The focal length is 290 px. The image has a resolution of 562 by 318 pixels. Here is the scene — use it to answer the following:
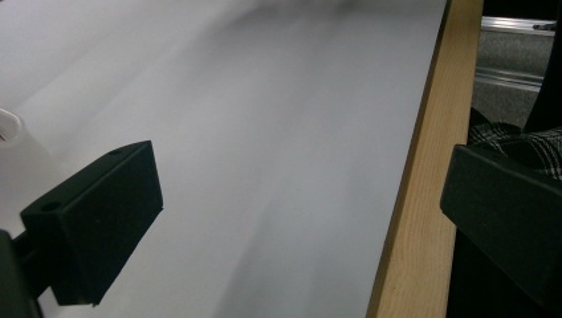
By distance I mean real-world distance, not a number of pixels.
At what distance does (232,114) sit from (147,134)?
0.059 meters

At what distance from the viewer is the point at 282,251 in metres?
0.140

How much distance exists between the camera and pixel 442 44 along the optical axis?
0.247 meters

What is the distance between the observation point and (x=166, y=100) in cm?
21.6

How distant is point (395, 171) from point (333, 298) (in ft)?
0.254

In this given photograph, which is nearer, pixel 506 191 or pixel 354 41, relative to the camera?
pixel 506 191

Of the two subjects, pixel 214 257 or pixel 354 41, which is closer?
pixel 214 257

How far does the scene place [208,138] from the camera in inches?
7.45

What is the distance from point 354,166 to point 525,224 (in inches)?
3.99

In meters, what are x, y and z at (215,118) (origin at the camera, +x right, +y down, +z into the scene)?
(-0.046, -0.028, 0.200)

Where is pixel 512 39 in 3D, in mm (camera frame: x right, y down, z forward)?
(957, -498, 1182)

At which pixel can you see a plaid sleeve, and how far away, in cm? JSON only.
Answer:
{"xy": [513, 135], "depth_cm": 22.4}

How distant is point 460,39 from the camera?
250mm

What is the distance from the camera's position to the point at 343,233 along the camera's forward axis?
0.467 feet

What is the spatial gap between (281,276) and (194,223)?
0.055 metres

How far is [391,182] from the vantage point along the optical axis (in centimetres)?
15.8

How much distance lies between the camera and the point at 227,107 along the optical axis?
8.08 inches

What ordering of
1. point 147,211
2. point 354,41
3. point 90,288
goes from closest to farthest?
point 90,288 < point 147,211 < point 354,41
